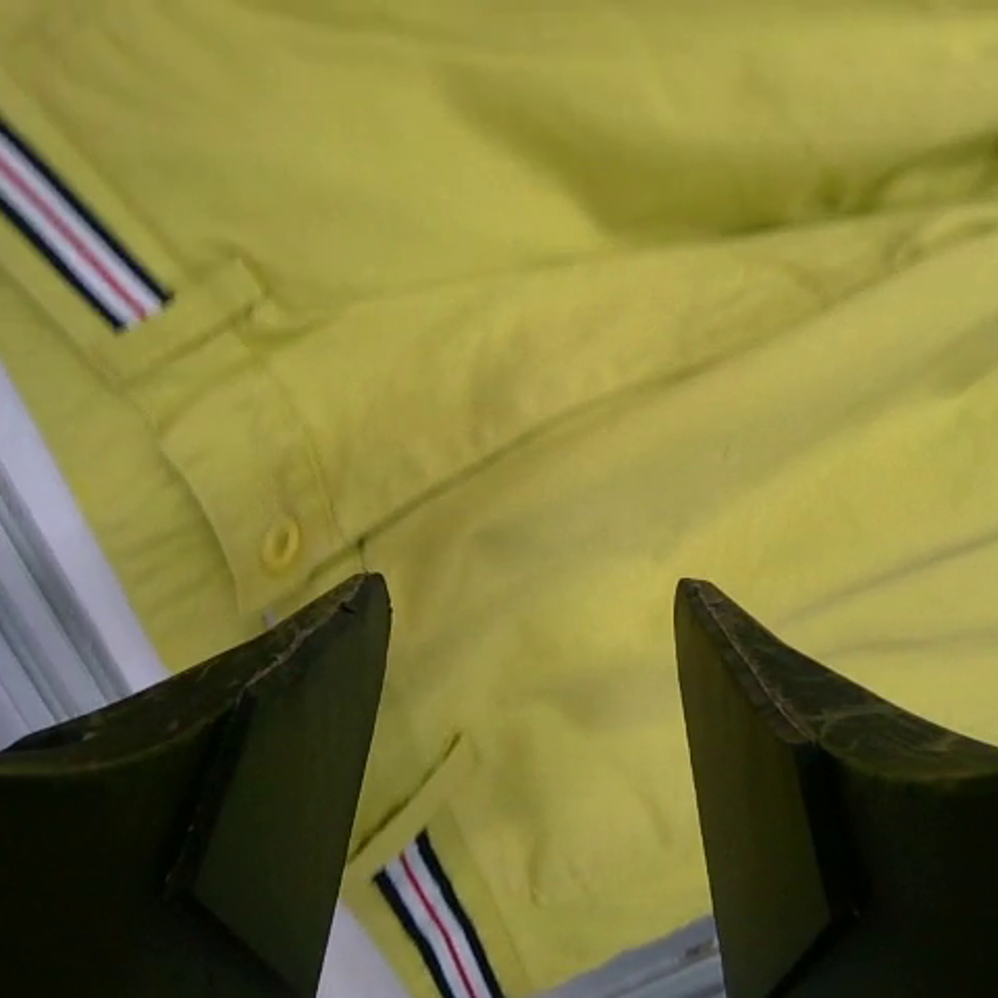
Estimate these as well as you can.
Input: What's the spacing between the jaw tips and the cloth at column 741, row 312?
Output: 0.126 m
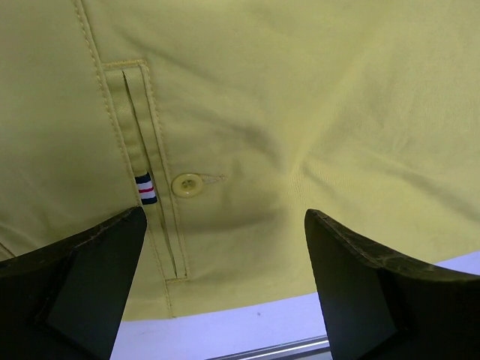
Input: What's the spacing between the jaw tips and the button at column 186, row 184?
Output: 0.025 m
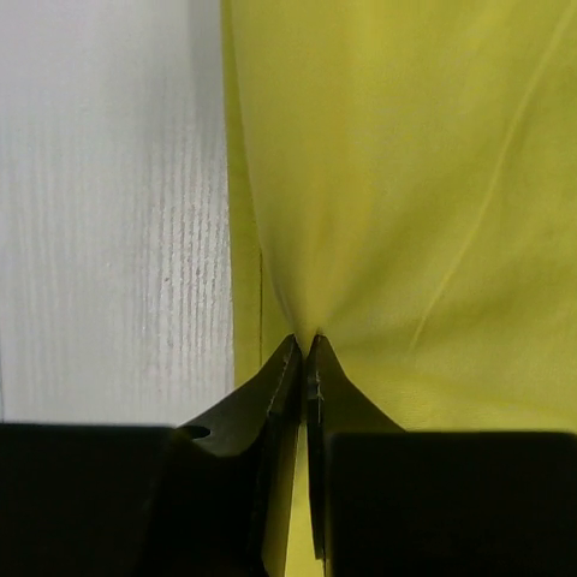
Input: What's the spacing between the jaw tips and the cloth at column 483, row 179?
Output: 0.102 m
